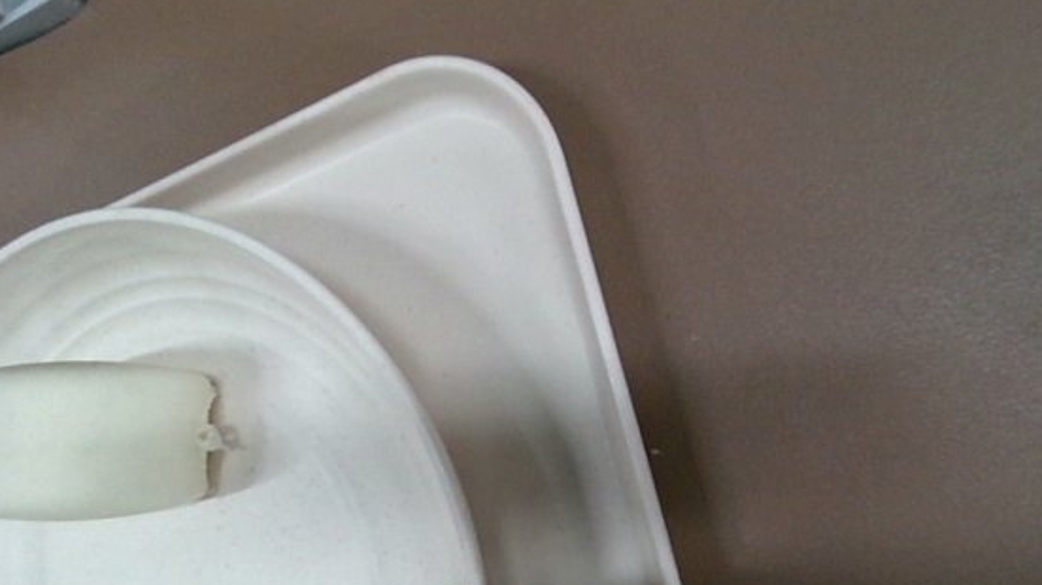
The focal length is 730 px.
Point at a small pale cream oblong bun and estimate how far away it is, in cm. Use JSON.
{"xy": [53, 438], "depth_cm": 16.3}
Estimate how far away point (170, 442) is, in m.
0.18
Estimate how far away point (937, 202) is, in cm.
14.0
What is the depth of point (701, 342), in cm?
15.5
